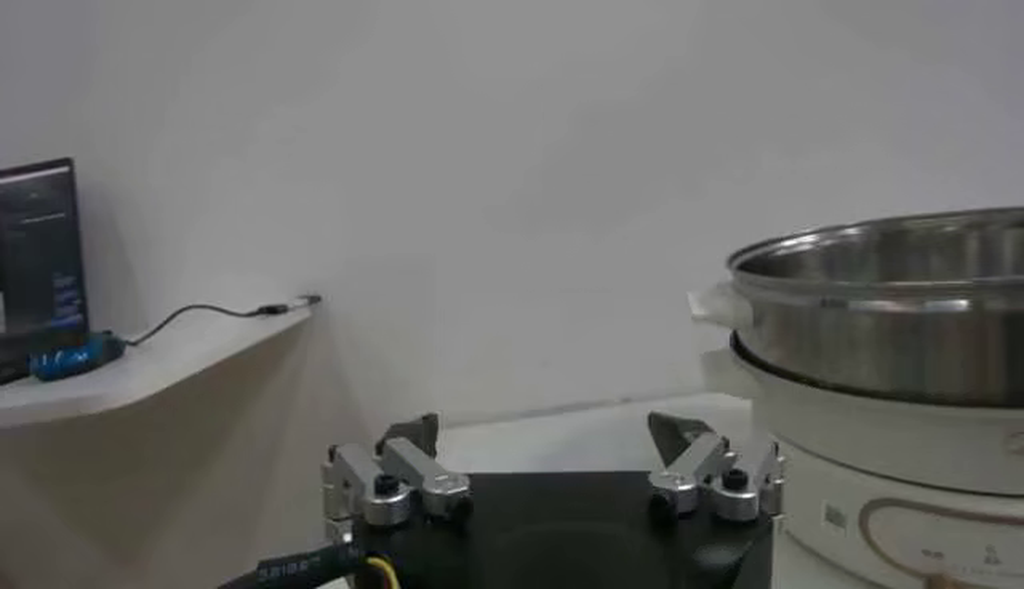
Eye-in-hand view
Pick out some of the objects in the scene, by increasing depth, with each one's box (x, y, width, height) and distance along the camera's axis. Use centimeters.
- white electric steamer pot: [690, 210, 334, 379]; 30.9 cm
- white wall shelf: [0, 309, 310, 120]; 58.0 cm
- black computer monitor: [0, 158, 90, 223]; 71.2 cm

